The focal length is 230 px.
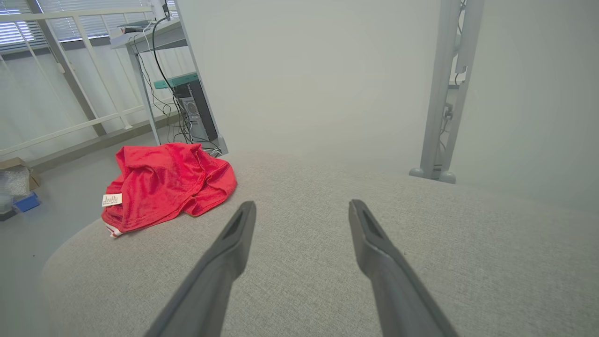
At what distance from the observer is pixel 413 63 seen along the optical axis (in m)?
0.540

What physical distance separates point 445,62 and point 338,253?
519mm

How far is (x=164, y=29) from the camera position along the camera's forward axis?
1.068 m

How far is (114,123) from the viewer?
2.255 metres

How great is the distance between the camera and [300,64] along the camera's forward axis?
72.8 centimetres

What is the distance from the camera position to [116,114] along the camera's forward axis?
7.213 ft

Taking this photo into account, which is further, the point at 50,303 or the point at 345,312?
the point at 50,303

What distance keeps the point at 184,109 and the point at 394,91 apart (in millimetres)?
1670

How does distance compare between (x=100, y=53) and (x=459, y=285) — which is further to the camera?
(x=100, y=53)

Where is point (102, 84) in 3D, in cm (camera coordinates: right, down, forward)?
(-182.0, -96.4, 208.1)

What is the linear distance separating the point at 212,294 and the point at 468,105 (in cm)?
66.1

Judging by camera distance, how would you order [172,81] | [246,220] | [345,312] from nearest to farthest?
[246,220], [345,312], [172,81]

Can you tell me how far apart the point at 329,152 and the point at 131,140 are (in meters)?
2.280

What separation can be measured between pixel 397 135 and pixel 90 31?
105.91 inches

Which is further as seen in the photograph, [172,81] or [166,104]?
[166,104]

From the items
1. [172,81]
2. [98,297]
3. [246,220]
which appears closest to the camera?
[246,220]

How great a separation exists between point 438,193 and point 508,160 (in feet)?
1.101

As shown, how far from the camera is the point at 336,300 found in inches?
8.60

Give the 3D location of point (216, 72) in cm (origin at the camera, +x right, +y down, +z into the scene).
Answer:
(-34.9, -49.2, 97.8)

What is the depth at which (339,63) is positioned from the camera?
0.651 m

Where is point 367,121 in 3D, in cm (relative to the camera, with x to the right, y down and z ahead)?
(20.7, -19.8, 68.8)

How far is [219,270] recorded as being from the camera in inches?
2.81

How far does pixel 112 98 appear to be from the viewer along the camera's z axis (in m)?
2.133
